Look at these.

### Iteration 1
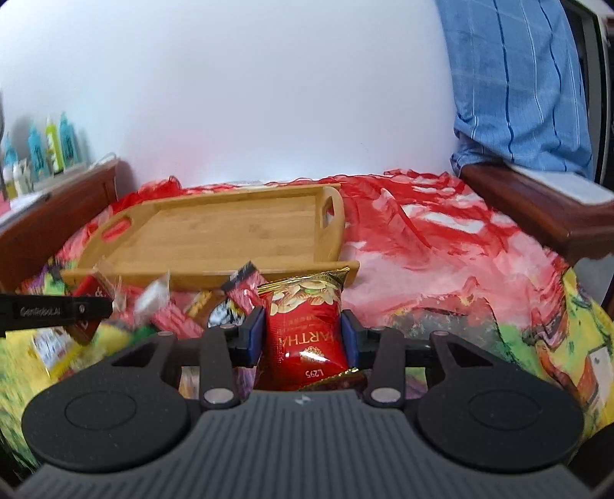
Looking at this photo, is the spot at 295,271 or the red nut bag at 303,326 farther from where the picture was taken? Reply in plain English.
The spot at 295,271 lies farther out.

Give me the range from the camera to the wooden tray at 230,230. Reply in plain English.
Around 15.1 inches.

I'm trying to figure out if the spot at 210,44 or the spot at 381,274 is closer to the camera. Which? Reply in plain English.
The spot at 381,274 is closest.


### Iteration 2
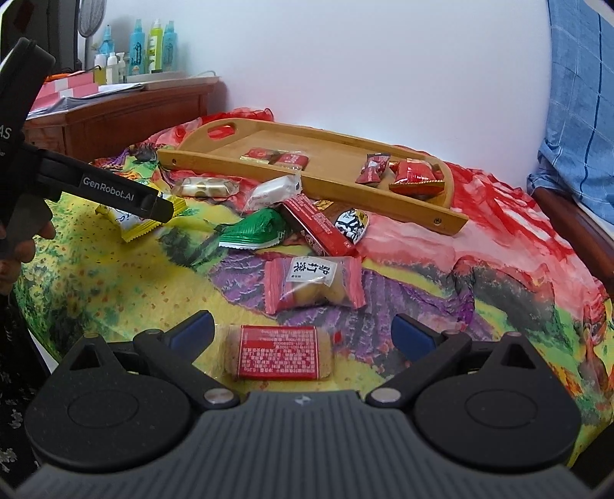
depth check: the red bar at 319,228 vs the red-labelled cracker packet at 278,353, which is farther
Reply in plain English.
the red bar


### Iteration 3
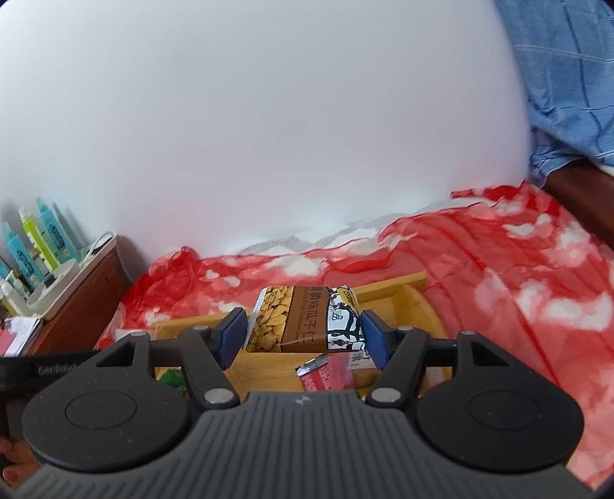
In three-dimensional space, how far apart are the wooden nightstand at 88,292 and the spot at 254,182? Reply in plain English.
It comes to 16.5 inches.

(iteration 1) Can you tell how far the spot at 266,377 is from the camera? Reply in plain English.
The camera is 4.5 inches from the spot at 266,377.

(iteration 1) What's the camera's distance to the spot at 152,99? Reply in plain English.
Depth: 25.2 inches.

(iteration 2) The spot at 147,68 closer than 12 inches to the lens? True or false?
false

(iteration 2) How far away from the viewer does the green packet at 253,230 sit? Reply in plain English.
Roughly 8.7 inches from the viewpoint.

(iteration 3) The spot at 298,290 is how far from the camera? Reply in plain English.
That's 6.3 inches.

